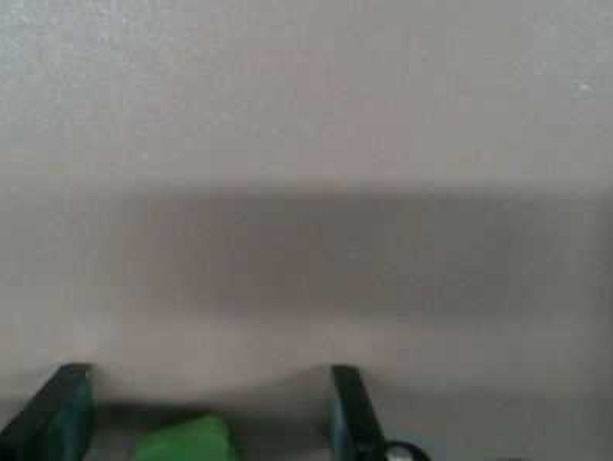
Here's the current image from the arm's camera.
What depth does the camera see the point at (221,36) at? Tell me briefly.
Estimated at 141mm.
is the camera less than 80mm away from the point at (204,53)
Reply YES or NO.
NO
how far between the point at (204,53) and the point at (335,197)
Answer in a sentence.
It comes to 47mm.
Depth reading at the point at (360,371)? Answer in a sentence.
The point at (360,371) sits about 159mm away.
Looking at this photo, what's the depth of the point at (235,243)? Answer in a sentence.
That's 150mm.
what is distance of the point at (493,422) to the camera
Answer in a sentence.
It's about 165mm away.
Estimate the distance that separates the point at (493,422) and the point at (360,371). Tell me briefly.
About 38mm, straight-line.
